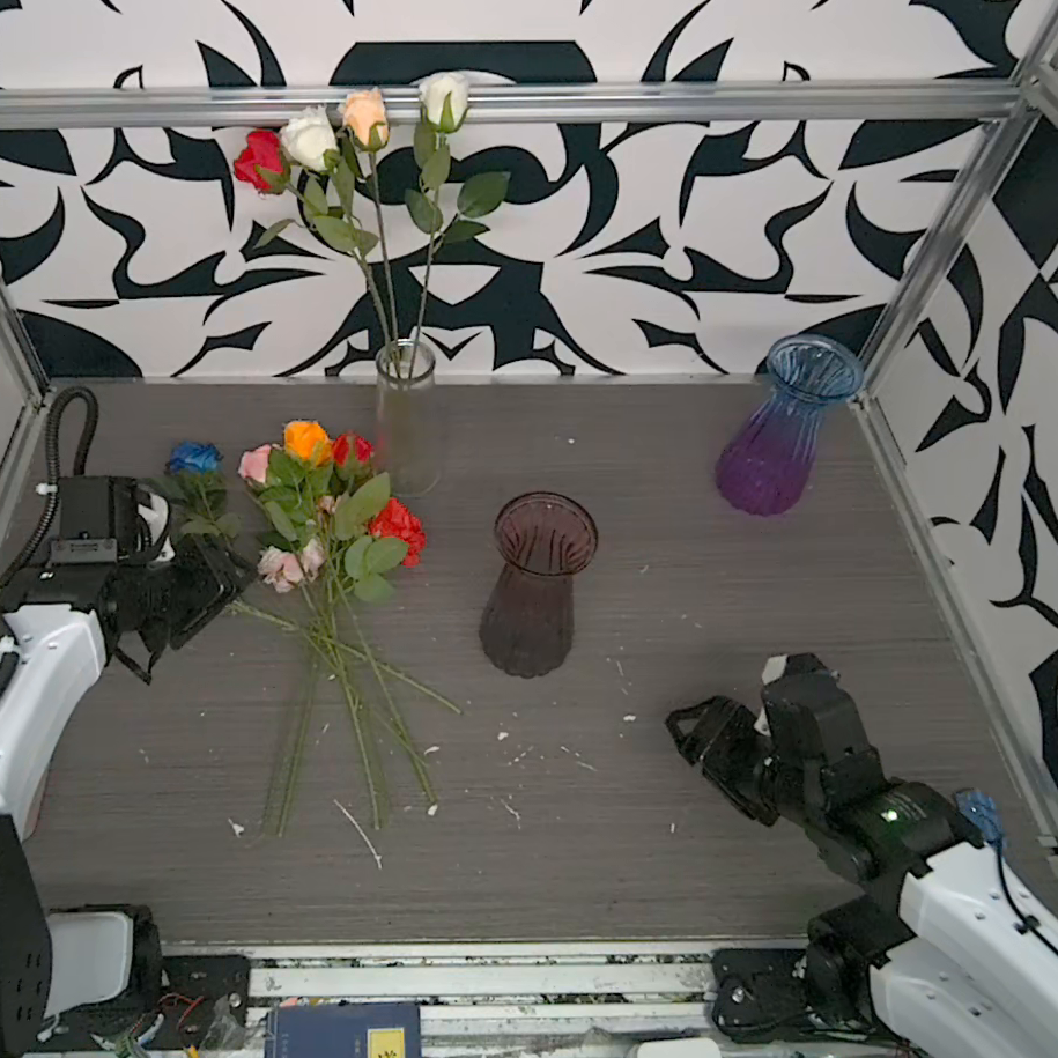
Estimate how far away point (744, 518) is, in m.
1.080
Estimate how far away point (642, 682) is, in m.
0.953
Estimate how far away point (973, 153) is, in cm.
101.7
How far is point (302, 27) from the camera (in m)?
0.916
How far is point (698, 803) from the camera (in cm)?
86.8
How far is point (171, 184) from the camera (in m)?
1.040
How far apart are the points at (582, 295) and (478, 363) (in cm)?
17.7
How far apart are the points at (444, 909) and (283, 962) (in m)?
0.151
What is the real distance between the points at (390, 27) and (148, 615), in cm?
64.5
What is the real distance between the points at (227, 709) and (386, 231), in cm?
53.8
